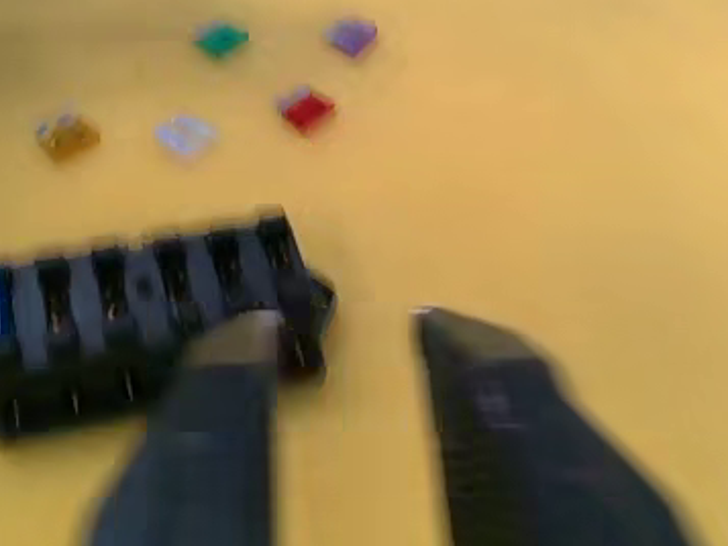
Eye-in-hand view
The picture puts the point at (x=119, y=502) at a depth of 63 millimetres.
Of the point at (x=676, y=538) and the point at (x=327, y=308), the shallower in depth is the point at (x=676, y=538).
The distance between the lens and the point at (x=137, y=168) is 272 millimetres.
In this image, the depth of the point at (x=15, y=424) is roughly 199 millimetres.
